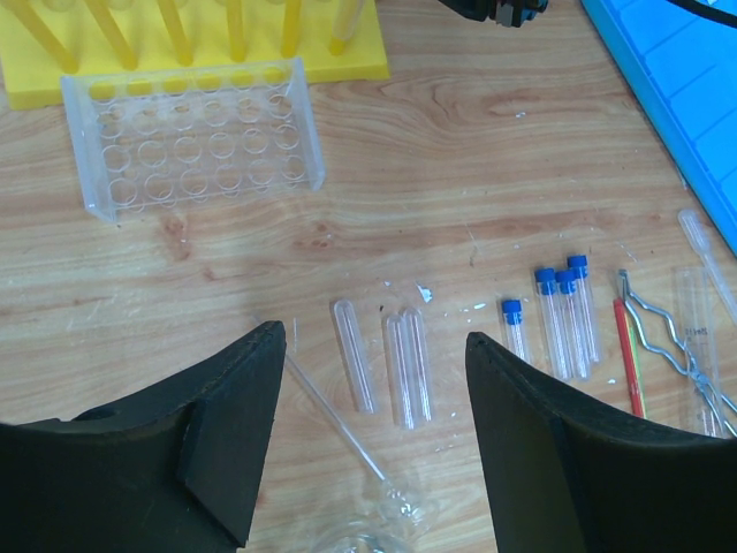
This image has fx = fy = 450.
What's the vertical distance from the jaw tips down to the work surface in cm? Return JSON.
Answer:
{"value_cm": 15.3}
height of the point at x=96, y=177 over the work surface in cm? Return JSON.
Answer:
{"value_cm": 3.4}
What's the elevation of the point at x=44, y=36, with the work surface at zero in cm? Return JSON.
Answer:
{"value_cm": 4.7}
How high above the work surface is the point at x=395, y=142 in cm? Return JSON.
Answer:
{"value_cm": 0.0}
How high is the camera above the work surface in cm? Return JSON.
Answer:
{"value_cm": 29.9}
